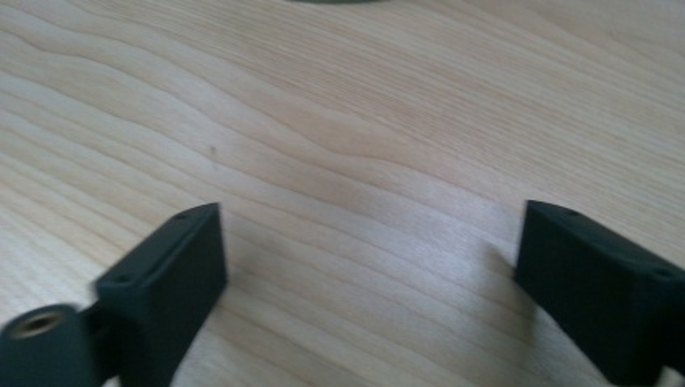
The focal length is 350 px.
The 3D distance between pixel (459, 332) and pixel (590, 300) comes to 4 cm.
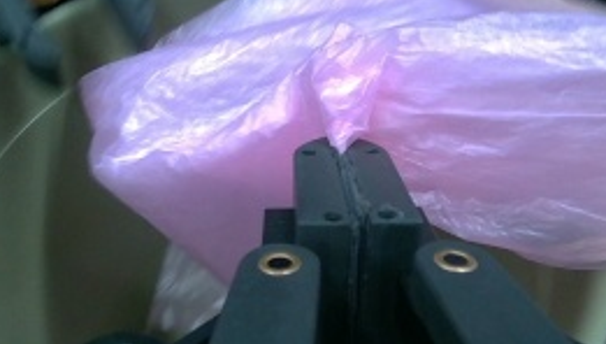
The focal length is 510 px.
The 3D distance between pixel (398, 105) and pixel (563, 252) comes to 6 cm.
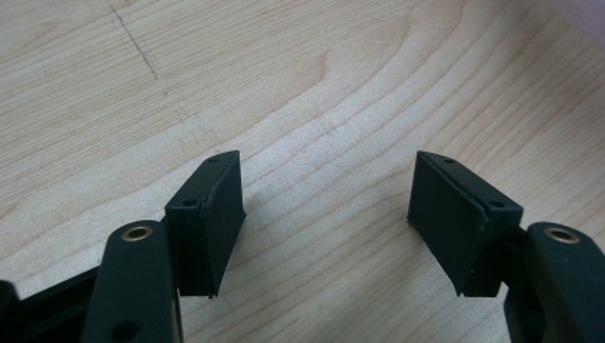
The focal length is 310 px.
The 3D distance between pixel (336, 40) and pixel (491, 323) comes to 13 cm.
